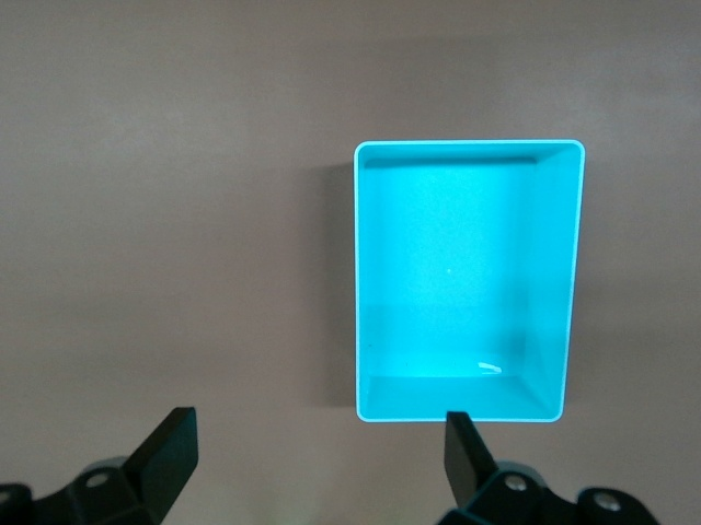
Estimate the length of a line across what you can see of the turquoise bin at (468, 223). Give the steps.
Actual span ≈ 25.7 cm
Opposite edges: (356, 281), (574, 281)
Apparent span = 574 − 356 = 218 px
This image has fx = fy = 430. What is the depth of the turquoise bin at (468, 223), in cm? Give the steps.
Distance from the camera = focal length × actual span ÷ apparent span = 430 × 25.7 ÷ 218 = 50.7 cm
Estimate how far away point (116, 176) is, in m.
0.55
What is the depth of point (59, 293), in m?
0.58
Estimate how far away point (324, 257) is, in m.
0.56
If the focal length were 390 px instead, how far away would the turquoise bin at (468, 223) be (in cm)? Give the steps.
Distance from the camera = focal length × actual span ÷ apparent span = 390 × 25.7 ÷ 218 = 46.0 cm
